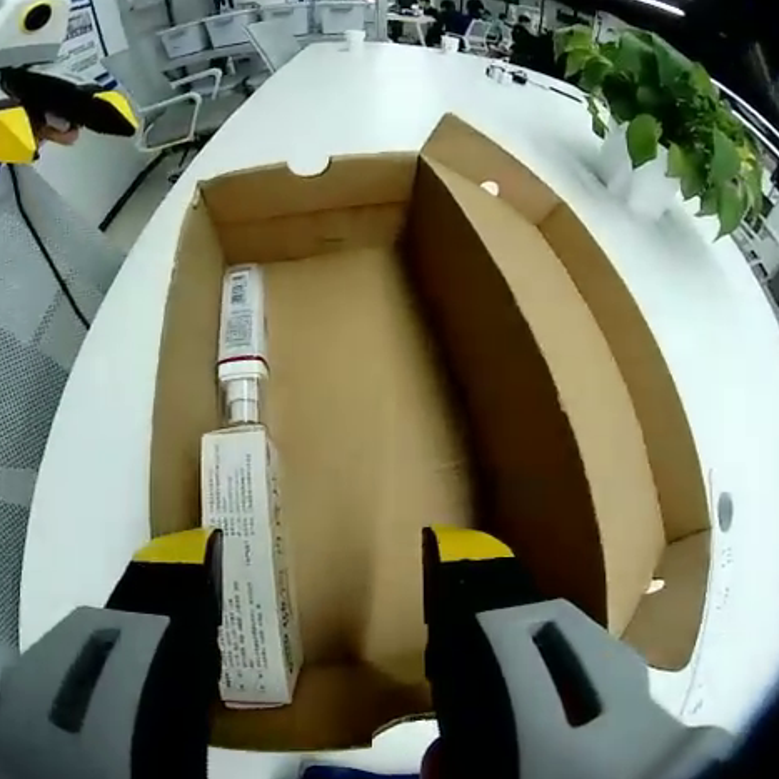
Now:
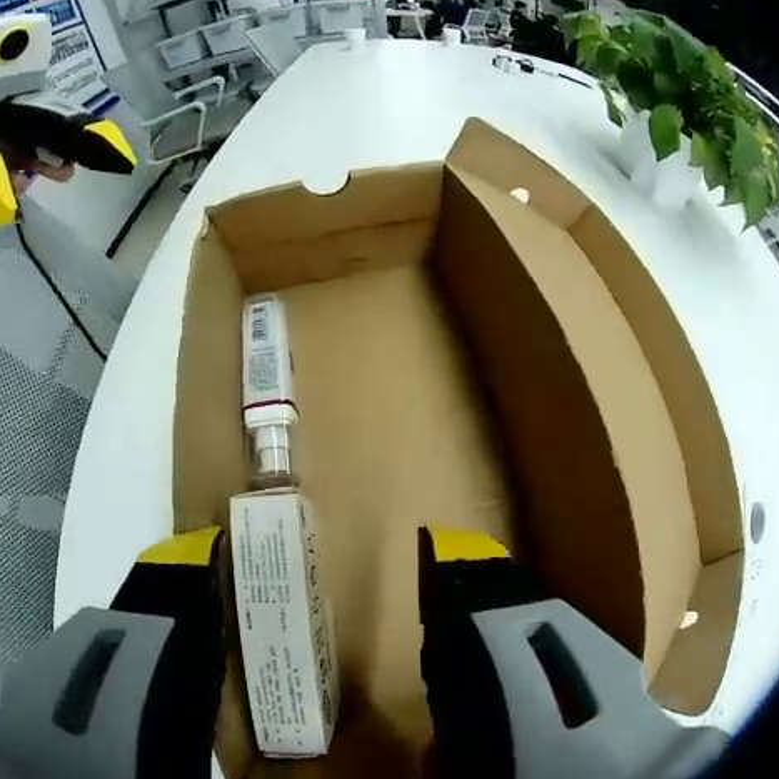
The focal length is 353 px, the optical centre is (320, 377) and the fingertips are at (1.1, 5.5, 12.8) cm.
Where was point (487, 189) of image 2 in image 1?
[459, 180]
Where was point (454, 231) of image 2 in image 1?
[425, 217]
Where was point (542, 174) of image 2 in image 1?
[512, 169]
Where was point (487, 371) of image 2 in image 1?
[451, 347]
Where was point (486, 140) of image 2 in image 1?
[459, 135]
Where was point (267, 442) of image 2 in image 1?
[238, 395]
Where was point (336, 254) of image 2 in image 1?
[314, 233]
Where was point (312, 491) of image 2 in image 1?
[279, 442]
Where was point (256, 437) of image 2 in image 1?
[227, 390]
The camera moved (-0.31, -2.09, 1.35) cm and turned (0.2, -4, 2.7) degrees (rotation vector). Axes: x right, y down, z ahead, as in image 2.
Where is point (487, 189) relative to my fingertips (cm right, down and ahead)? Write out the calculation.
Match in image 1: (459, 180)
Lens distortion: too large to triangulate
Estimated depth ~ 17.6 cm
Right of the camera ~ 10.3 cm
Down from the camera ~ -11.6 cm
Offset = (right, down, depth) - fingertips = (10.3, -11.6, 17.6) - (1.1, 5.5, 12.8) = (9.2, -17.1, 4.8) cm
Would closing now pinch that exact spot? no
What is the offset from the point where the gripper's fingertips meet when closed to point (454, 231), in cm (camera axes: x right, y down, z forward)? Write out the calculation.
Match in image 1: (425, 217)
Lens distortion: too large to triangulate
Estimated depth ~ 19.4 cm
Right of the camera ~ 8.3 cm
Down from the camera ~ -9.1 cm
Offset = (right, down, depth) - fingertips = (8.3, -9.1, 19.4) - (1.1, 5.5, 12.8) = (7.2, -14.6, 6.6) cm
Would closing now pinch that exact spot? no
